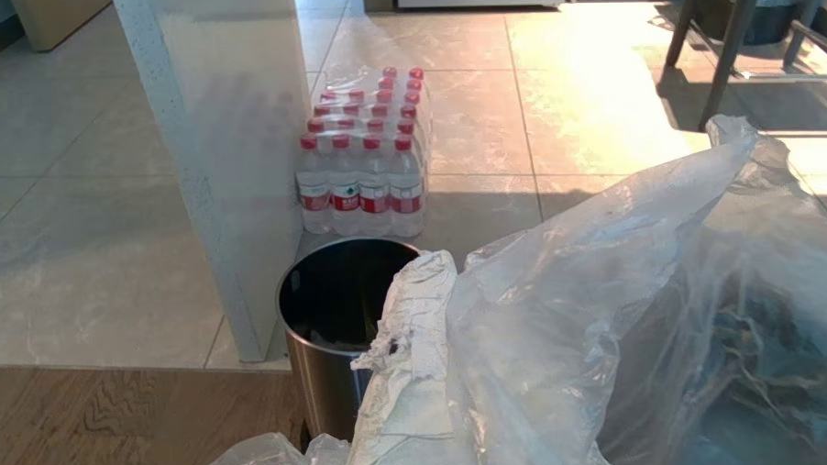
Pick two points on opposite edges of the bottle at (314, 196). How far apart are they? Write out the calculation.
Real size ≈ 20.8 cm
Edges: (307, 133), (319, 233)
Size in pixels = sqrt((319 - 307)^2 + (233 - 133)^2) = 101 px
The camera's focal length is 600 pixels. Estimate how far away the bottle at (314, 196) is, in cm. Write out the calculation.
Distance from the camera = focal length * real size / size in pixels = 600 * 20.8 / 101 = 123.6 cm
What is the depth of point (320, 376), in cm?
66.0
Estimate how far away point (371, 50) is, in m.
1.991
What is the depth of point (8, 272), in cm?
120.7
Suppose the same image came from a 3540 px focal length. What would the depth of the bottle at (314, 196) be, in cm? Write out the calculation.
Distance from the camera = focal length * real size / size in pixels = 3540 * 20.8 / 101 = 729.0 cm
